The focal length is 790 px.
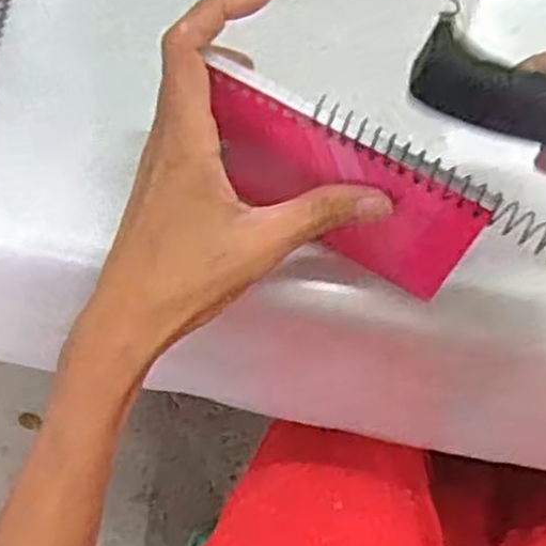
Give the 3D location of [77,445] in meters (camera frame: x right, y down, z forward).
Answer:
(-0.077, 0.068, 0.300)

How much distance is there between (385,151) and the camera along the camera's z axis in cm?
31.9

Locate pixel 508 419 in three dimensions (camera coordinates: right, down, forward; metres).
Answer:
(0.137, 0.089, 0.499)

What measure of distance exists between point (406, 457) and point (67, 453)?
341 mm

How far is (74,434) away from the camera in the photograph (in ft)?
0.98

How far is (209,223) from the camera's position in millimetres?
323

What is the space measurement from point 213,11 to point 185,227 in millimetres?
83

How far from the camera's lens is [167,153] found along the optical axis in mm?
323

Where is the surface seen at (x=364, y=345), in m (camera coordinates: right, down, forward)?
(0.045, 0.039, 0.421)

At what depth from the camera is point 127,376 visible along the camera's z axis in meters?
0.31

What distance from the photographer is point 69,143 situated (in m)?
0.41

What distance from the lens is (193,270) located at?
0.32 m

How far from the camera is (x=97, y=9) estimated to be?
0.44m

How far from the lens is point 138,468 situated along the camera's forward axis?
1.09 m
